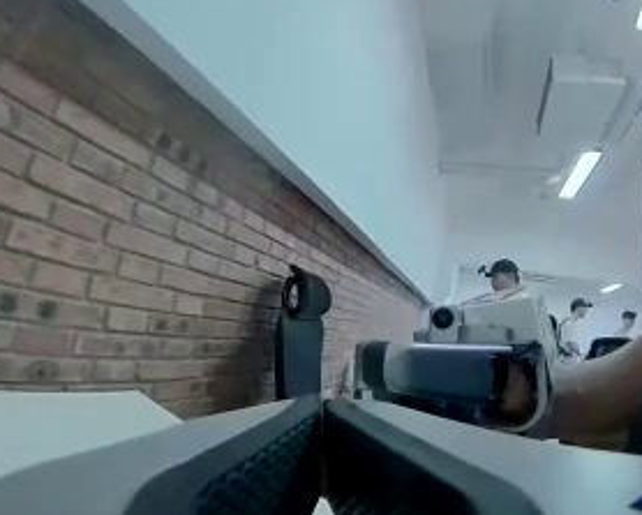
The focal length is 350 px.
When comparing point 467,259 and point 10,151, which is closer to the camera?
point 10,151

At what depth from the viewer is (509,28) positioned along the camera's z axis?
2011 mm

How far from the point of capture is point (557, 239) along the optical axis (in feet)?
14.658

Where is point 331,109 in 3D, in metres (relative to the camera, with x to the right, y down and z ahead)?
(0.036, -0.504, 1.121)

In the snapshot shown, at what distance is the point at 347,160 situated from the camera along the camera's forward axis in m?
1.308

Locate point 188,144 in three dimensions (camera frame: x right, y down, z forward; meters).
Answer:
(-0.327, -0.276, 0.795)

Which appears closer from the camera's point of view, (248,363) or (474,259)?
(248,363)

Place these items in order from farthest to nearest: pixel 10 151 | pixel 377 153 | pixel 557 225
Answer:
1. pixel 557 225
2. pixel 377 153
3. pixel 10 151

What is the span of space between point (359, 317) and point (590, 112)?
7.875 ft

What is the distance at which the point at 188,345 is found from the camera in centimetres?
89.9

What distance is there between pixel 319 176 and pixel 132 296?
0.678 metres

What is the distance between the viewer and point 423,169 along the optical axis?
2747mm

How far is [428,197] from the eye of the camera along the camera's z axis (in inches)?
121.61

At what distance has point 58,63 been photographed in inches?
18.72

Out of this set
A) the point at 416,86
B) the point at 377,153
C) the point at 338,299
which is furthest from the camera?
the point at 416,86

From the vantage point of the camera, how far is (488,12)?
1929 mm

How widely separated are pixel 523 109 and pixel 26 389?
144.53 inches

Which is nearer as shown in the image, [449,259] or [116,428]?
[116,428]

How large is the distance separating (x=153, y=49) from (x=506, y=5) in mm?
2396

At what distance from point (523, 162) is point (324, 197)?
3387 mm

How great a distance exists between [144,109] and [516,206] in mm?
4821

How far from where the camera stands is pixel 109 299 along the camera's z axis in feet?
2.190

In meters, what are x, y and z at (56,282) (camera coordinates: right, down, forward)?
(-0.490, 0.054, 0.557)
